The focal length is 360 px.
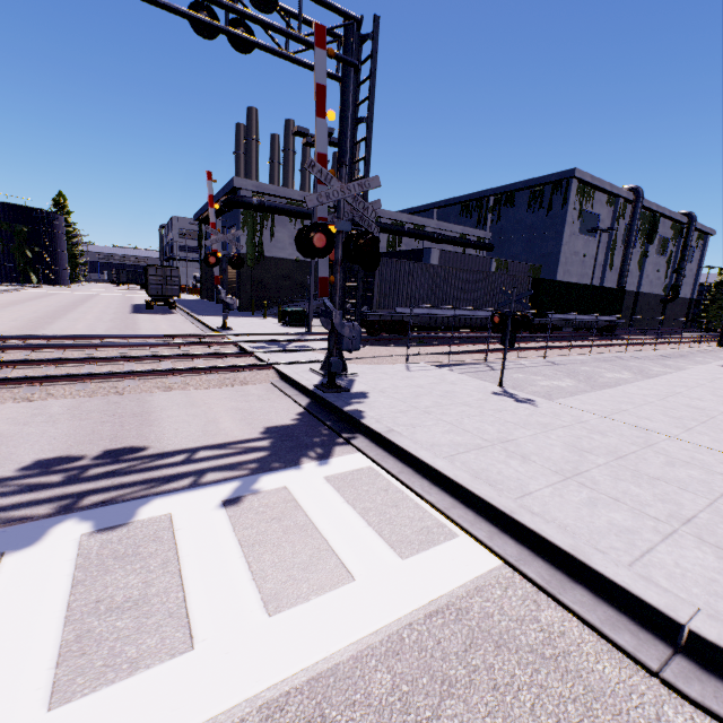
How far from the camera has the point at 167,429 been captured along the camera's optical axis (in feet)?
21.4

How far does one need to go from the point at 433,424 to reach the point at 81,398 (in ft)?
24.7

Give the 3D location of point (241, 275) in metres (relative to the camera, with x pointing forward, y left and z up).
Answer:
(30.83, 10.26, 7.37)

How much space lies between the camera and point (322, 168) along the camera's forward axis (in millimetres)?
7613

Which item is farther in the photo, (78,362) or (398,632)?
(78,362)

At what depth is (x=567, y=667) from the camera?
274cm

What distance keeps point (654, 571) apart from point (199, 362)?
11.5 m

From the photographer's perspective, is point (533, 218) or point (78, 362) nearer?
point (78, 362)

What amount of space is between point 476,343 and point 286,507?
53.9 ft

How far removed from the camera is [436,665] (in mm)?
2682

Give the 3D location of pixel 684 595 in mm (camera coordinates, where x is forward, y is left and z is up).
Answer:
(3158, -2818, -2048)

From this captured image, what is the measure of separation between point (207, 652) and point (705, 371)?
68.6 feet

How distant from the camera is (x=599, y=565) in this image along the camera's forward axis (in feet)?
11.2

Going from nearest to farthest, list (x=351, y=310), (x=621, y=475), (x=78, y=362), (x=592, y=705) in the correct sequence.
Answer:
1. (x=592, y=705)
2. (x=621, y=475)
3. (x=78, y=362)
4. (x=351, y=310)

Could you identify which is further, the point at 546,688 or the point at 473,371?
the point at 473,371

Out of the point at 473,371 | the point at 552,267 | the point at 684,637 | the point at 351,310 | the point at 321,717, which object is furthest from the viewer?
the point at 552,267

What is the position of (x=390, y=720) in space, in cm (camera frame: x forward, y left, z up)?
(232, -18, -230)

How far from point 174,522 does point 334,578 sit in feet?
6.47

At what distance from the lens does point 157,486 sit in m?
4.75

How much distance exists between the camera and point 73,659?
101 inches

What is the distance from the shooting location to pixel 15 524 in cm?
386

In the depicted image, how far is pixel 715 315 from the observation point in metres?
56.2

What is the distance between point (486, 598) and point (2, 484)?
19.2 feet
